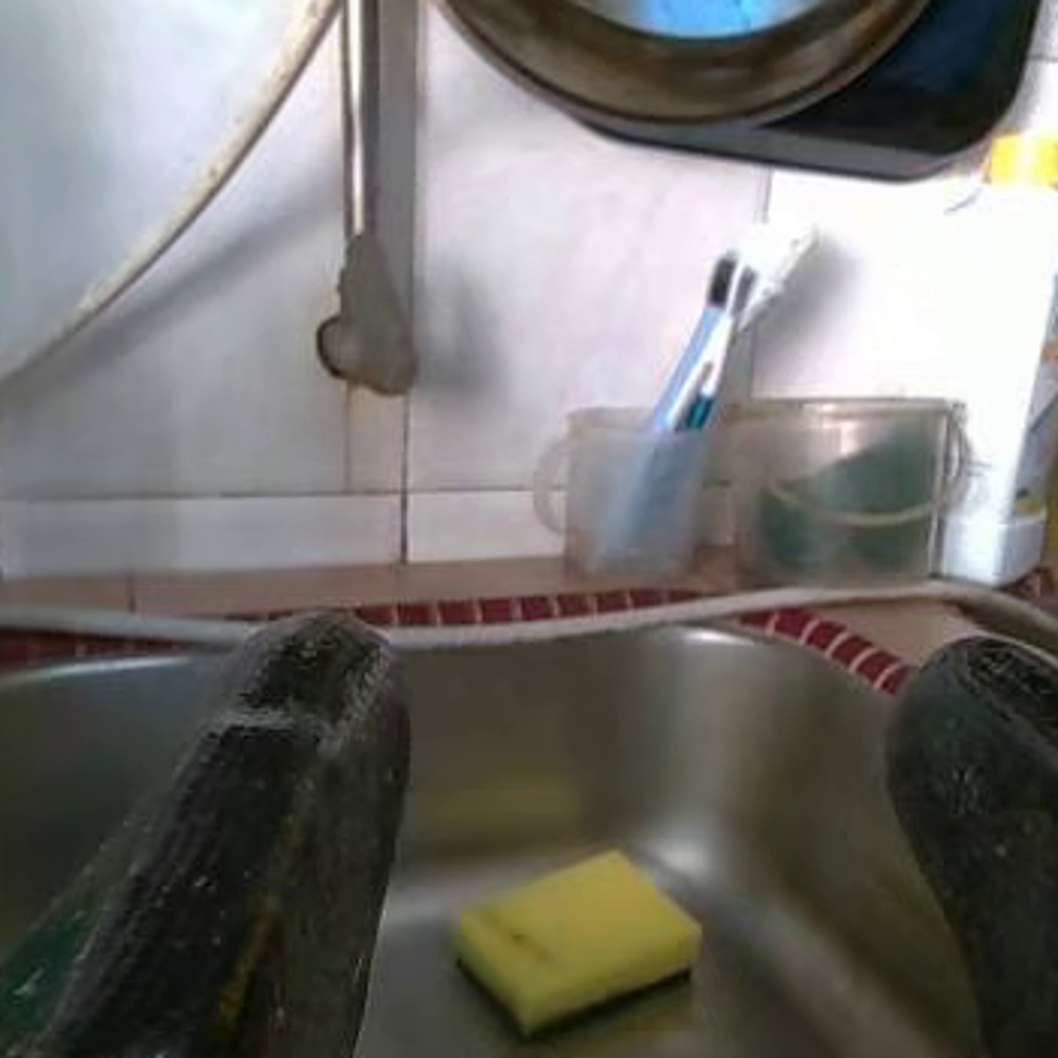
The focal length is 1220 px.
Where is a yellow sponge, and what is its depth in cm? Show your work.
Location: (580, 935)
Endpoints: (481, 978), (670, 901)
Size in pixels = sqrt((670 - 481)^2 + (978 - 901)^2) = 204 px
Physical size ≈ 9.4 cm
Depth = focal length * physical size / size in pixels = 1220 * 9.4 / 204 = 56.2 cm
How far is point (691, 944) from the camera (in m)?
0.544
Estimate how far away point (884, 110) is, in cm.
59.1
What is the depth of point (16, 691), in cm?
46.4
